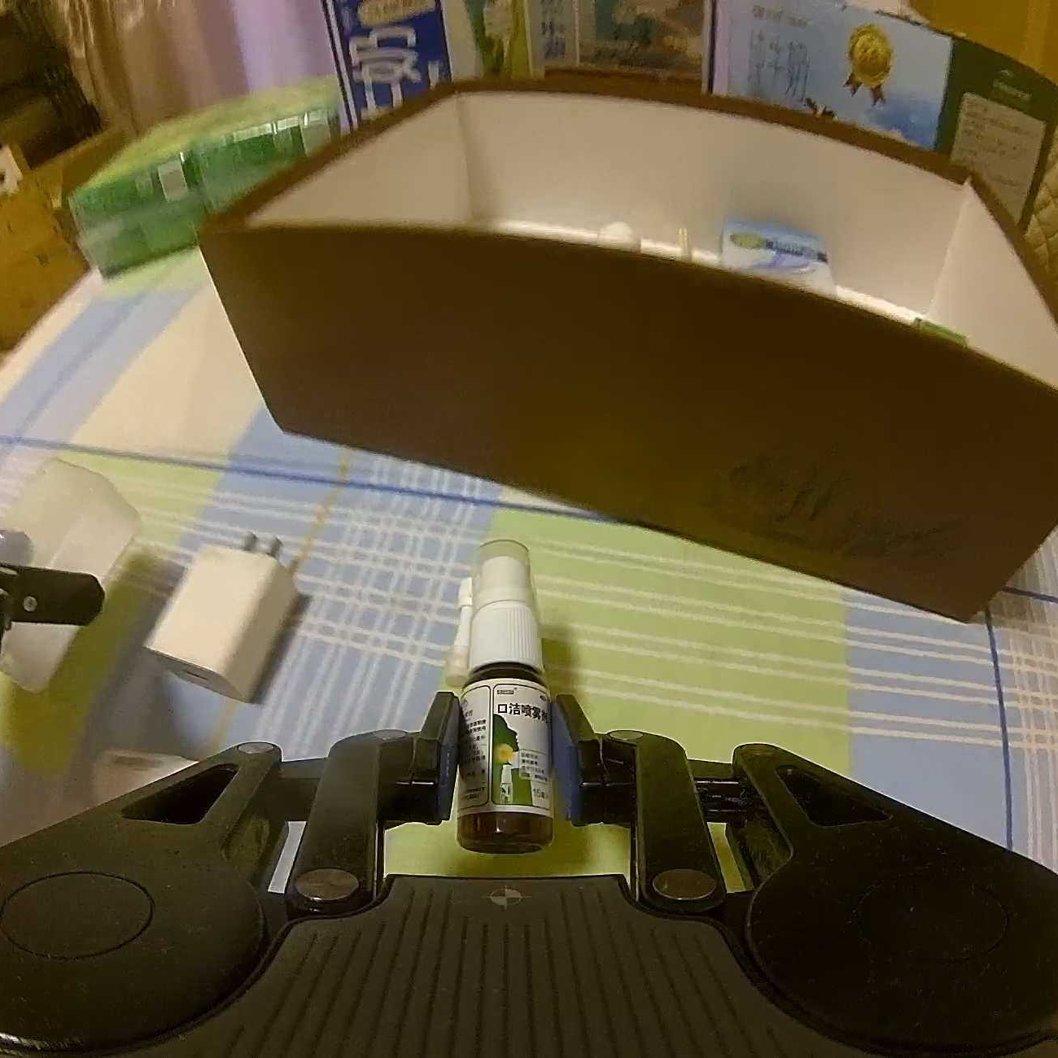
would the spray bottle at x=504, y=810 be more than 2 inches across
A: No B: Yes
=> A
